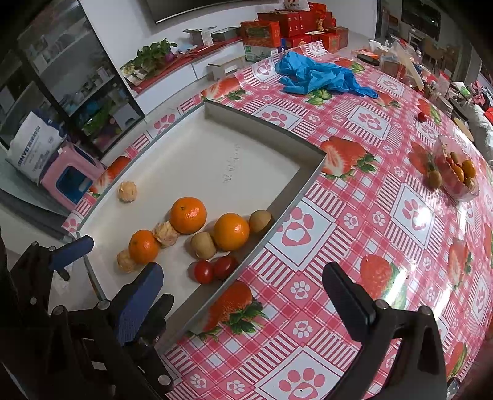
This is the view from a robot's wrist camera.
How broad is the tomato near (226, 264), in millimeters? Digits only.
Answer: 24
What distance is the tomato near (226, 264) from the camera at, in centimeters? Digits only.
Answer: 16.7
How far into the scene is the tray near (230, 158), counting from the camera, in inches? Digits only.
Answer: 9.4
